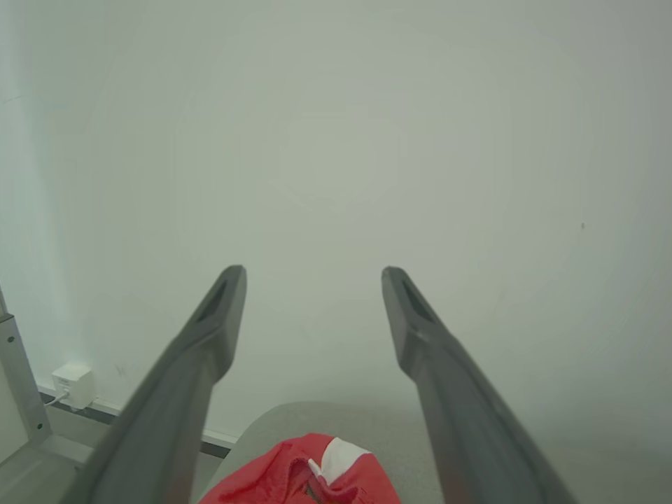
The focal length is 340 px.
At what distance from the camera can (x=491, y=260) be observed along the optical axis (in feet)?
1.65

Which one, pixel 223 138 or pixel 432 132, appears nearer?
pixel 432 132

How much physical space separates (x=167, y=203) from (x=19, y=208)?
0.40m

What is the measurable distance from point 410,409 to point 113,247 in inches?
25.44

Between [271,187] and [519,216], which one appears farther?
[271,187]

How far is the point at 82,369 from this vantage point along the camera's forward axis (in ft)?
2.51

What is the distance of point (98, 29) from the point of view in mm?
546

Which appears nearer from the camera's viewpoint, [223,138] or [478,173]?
[478,173]

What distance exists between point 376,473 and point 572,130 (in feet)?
1.50

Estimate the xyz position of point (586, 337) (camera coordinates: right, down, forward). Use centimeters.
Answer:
(34.2, 11.6, 49.8)

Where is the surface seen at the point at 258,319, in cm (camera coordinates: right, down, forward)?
(-14.2, 12.3, 61.6)

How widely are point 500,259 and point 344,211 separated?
23.0 centimetres

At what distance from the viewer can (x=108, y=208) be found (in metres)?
0.64

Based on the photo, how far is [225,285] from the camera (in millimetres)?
93

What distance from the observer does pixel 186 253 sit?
2.031ft

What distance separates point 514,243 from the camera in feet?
1.61

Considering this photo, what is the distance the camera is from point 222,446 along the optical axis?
0.71 metres
